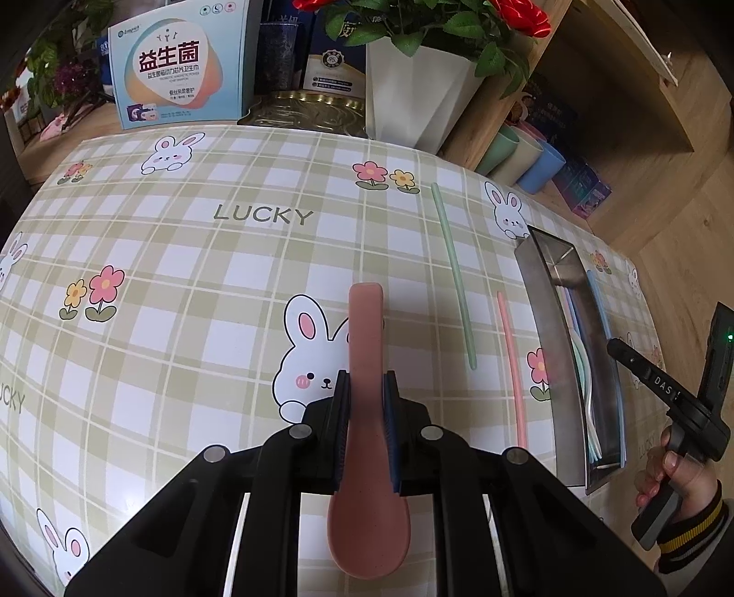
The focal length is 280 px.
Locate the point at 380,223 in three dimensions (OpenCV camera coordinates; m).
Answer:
(0.016, -0.079, 0.266)

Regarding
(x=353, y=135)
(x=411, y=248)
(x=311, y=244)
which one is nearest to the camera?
(x=311, y=244)

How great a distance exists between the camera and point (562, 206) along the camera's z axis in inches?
19.62

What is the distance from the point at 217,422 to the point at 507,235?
1.189 feet

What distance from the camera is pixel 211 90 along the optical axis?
300 mm

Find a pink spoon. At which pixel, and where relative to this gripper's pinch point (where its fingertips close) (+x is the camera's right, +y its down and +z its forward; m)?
(367,459), offset (0.001, 0.024, -0.034)

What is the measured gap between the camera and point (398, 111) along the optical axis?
305 mm

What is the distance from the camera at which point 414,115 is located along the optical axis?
304 millimetres

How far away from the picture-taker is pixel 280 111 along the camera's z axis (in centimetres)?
39.2

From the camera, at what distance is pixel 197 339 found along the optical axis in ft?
0.565

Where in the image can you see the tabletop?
(207, 275)

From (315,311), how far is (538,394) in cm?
21.4

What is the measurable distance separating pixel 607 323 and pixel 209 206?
0.536 meters

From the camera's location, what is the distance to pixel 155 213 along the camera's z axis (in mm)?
210

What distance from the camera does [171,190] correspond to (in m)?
0.228

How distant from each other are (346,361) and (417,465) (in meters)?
0.131

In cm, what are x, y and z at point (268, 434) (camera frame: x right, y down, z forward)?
(-6.0, 8.1, 15.7)

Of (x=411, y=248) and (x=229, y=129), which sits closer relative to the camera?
(x=411, y=248)

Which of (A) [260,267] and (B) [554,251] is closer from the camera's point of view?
(A) [260,267]
